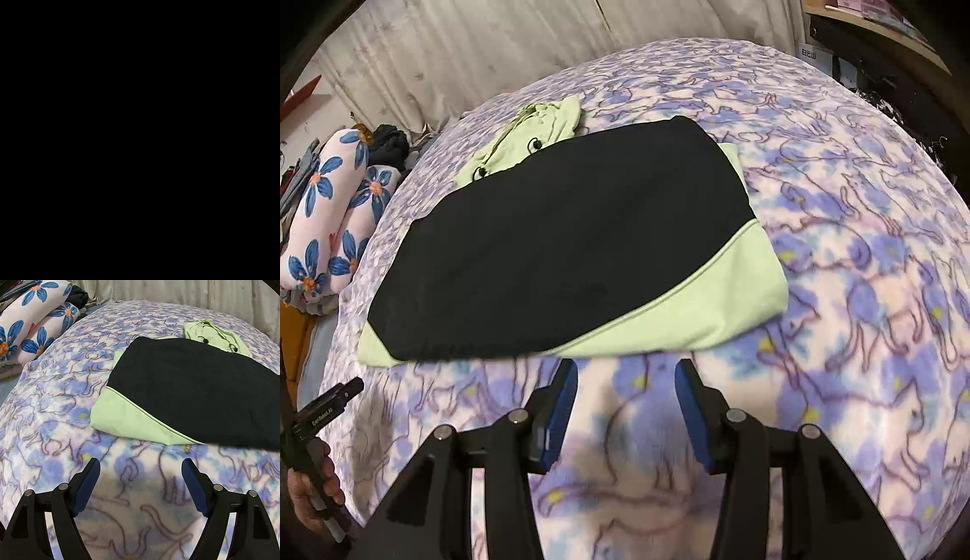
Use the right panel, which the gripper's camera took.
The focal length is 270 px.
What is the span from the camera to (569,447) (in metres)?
0.15

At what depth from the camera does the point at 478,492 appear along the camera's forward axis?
141mm

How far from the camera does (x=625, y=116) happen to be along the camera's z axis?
367 millimetres

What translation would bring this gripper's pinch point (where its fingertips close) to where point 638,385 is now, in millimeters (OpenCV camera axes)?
(7, 21, 35)

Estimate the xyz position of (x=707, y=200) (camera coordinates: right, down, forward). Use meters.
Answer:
(0.067, -0.080, 0.201)

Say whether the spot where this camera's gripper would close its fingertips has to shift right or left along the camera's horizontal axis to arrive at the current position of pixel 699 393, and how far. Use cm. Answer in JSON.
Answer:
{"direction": "right", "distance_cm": 2.5}

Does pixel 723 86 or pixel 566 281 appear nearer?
pixel 566 281

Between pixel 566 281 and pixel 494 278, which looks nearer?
pixel 566 281

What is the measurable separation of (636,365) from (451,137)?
1108 mm

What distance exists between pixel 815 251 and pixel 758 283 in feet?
0.26

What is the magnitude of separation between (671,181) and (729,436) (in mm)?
217

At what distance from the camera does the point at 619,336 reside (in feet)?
0.57

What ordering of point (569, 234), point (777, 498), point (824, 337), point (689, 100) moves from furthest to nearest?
point (689, 100)
point (569, 234)
point (824, 337)
point (777, 498)

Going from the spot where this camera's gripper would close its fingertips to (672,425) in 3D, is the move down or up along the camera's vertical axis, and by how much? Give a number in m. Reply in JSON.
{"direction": "down", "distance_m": 0.042}

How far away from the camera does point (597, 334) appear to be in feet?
0.59

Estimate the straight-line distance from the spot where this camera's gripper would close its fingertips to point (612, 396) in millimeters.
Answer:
47

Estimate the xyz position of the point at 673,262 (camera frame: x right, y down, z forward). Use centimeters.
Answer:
(3.3, -2.4, 18.5)

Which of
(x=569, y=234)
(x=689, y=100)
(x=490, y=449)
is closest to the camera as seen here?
(x=490, y=449)

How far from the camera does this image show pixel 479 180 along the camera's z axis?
0.36m

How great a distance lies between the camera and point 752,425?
69 millimetres

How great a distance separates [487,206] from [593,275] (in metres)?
0.23

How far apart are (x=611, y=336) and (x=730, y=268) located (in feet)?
0.31

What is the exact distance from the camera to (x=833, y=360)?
127mm

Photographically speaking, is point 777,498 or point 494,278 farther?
point 494,278

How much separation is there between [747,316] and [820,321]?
0.188 ft

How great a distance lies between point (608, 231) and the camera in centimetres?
21.6

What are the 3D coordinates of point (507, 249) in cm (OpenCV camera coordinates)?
(-12.7, -4.9, 25.8)
